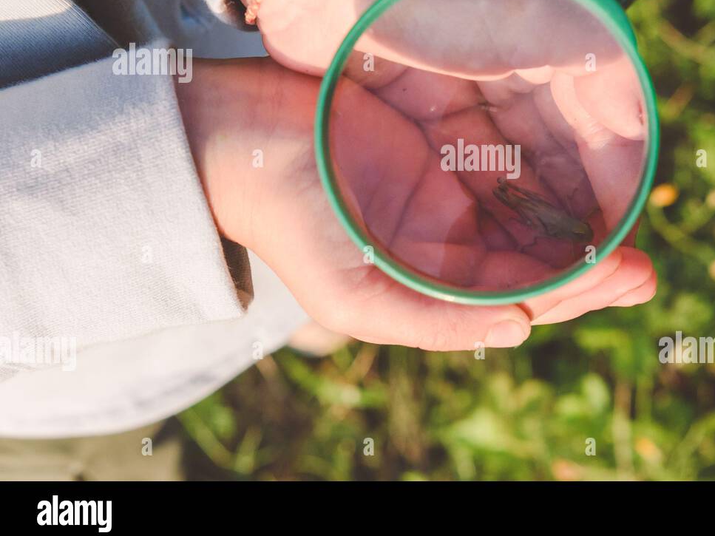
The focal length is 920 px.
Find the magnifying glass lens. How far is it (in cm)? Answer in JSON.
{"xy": [486, 131], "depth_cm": 26.1}
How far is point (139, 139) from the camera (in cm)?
26.1
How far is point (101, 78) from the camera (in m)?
0.263
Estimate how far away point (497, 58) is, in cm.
26.7
